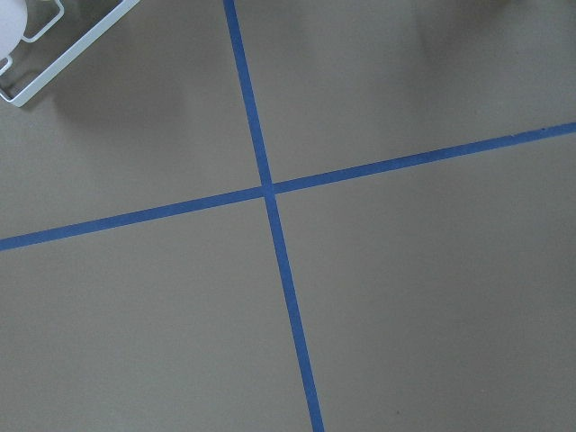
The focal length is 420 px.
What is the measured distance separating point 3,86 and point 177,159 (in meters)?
0.168

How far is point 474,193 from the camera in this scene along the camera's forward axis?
38.5 centimetres

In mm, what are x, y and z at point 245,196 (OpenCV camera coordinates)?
(-39, -20, 378)

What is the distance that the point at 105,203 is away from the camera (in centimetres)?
37.3

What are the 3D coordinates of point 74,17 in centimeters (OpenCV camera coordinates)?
(-19.3, -18.2, 37.6)

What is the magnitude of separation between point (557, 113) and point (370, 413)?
0.327 meters

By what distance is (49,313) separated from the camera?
367 millimetres

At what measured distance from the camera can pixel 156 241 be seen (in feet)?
1.223

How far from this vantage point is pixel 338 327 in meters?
0.375

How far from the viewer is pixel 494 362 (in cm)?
37.9

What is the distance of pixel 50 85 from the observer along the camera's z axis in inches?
14.79

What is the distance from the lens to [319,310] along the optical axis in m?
0.375

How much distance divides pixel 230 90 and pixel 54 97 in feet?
0.519

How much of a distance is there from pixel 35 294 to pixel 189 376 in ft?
0.502

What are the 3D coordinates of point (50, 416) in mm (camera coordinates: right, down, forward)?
(-207, 172, 363)

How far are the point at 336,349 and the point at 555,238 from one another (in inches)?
8.94

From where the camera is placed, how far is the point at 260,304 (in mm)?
374

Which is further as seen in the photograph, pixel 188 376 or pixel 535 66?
pixel 535 66
